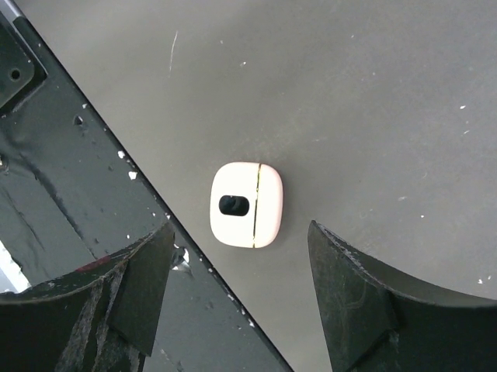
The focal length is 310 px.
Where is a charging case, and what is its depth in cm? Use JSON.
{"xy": [247, 205], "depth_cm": 18.3}
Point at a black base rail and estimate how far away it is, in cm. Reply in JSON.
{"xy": [93, 194], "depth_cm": 21.5}
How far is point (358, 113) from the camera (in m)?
0.196
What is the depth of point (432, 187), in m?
0.193
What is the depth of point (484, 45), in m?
0.186
